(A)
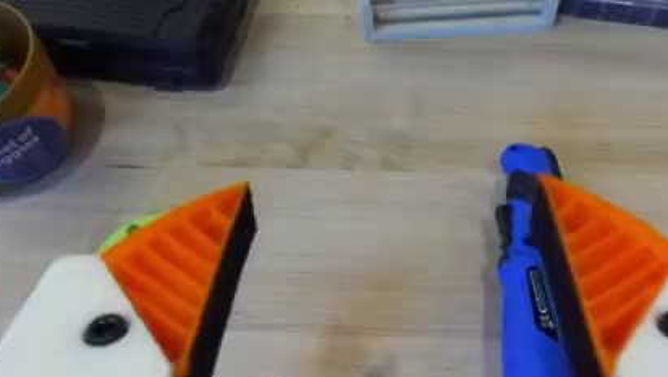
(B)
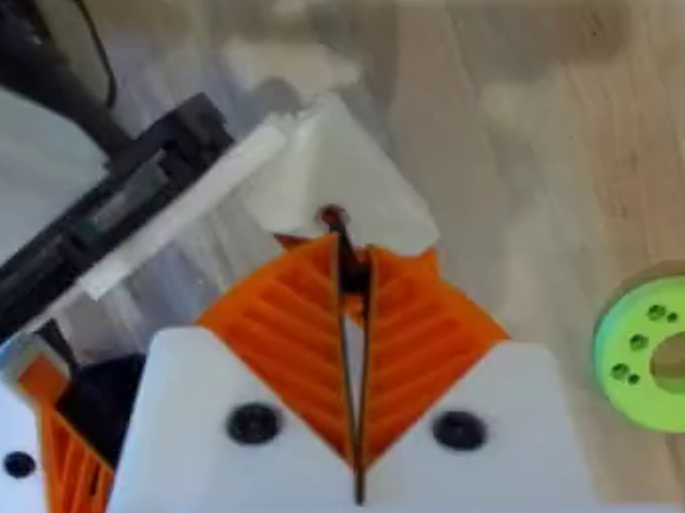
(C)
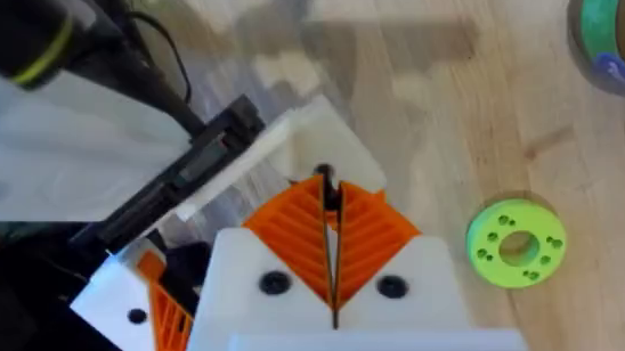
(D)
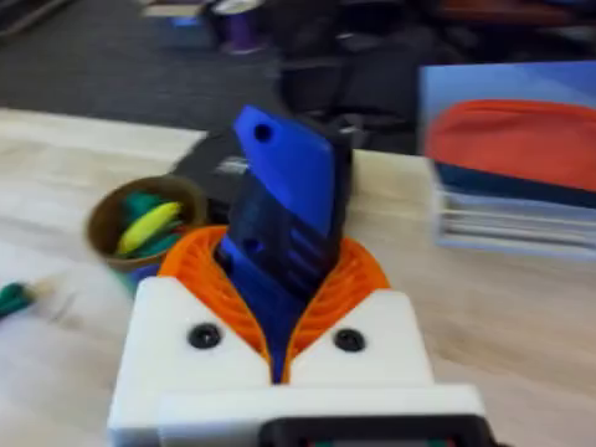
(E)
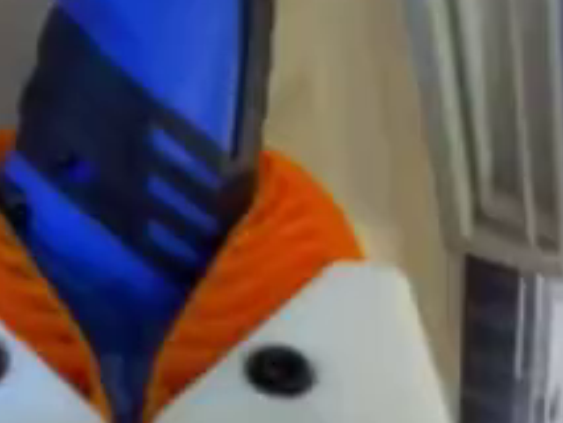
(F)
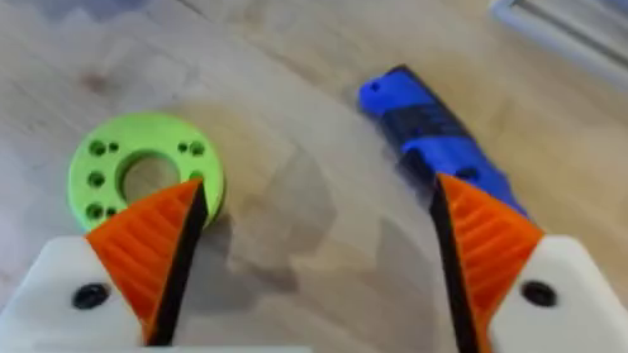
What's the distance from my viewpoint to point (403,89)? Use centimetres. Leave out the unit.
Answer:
31.1
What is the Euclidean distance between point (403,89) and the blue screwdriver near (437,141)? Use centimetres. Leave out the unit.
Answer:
4.2
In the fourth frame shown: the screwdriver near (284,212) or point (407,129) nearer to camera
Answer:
screwdriver near (284,212)
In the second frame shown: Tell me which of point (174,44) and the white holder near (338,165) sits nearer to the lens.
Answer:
white holder near (338,165)
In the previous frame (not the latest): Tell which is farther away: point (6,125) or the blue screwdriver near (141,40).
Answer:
point (6,125)
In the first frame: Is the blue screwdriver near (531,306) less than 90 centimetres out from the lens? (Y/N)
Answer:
Y.
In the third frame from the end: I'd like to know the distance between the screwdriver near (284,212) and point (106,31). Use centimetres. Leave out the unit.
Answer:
424.1
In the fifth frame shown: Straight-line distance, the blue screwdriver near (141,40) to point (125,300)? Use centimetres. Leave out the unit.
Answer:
4.5
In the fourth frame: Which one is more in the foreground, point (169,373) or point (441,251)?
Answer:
point (169,373)
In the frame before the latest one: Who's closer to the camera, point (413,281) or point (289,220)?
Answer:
point (289,220)
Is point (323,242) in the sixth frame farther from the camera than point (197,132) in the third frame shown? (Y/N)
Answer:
Y.
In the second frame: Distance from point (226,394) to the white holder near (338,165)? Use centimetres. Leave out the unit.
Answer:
8.4
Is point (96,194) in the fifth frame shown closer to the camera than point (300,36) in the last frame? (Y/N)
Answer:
Y.
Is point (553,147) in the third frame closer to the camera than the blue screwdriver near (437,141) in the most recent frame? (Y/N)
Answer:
N.
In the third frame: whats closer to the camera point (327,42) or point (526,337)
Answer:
point (327,42)
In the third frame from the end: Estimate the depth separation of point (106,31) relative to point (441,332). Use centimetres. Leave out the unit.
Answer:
325.3
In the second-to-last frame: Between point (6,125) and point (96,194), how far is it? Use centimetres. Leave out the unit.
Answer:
4.9
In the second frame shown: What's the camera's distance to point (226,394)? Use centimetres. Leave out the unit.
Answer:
14.8
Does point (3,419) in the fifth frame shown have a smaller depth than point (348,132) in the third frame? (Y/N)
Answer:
Y.
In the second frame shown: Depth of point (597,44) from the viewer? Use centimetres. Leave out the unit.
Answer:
36.1
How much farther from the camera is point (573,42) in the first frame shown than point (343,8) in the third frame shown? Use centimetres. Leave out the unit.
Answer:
19.4
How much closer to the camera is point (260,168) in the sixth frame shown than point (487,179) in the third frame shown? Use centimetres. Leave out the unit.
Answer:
7.3
